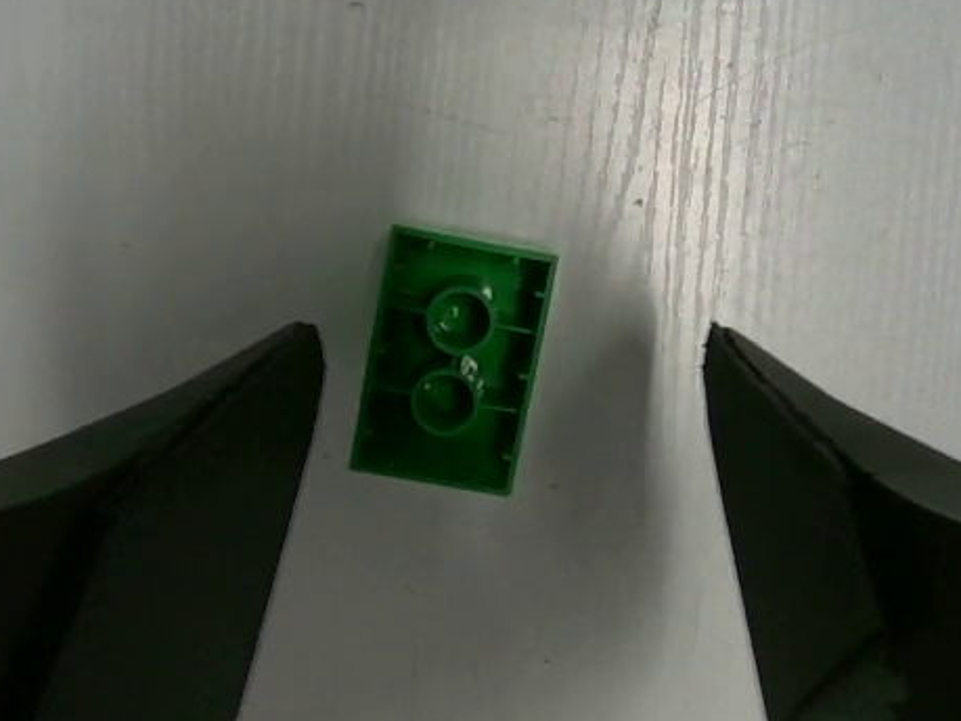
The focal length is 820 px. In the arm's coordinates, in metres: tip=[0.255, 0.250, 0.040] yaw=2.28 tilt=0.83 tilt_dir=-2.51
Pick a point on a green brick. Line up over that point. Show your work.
Green brick: at (455, 357)
Going straight down, the gripper lands at: (508, 337)
Error right in the image ≈ -0.010 m
Error up in the image ≈ -0.004 m
Image right, in the arm's axes = (cos(yaw), sin(yaw)) = (cos(2.28), sin(2.28)) = (-0.651, 0.759)
Image up, in the arm's axes = (-sin(yaw), cos(yaw)) = (-0.759, -0.651)
Move = error right * image right + error up * image up = -0.010 * (-0.651, 0.759) + (-0.004) * (-0.759, -0.651) = (0.010, -0.005) m
New position = tip + move = (0.255, 0.250) + (0.010, -0.005) = (0.265, 0.245) m
Distance to move = sqrt(0.010^2 + (-0.005)^2) = 0.011 m
Lined up already (within 0.02 m)? 0.011 < 0.02, so yes
